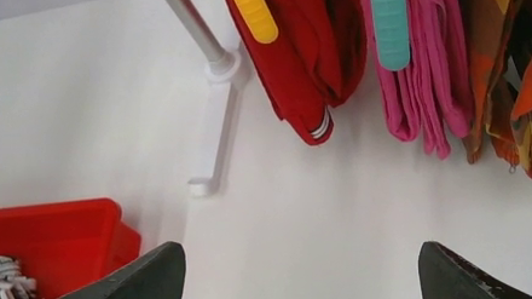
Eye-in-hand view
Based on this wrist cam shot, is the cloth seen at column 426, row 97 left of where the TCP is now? Nope
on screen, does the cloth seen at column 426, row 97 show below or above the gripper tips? Above.
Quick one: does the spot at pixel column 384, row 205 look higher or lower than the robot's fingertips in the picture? Higher.
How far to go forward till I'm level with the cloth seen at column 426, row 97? 21.9 cm forward.
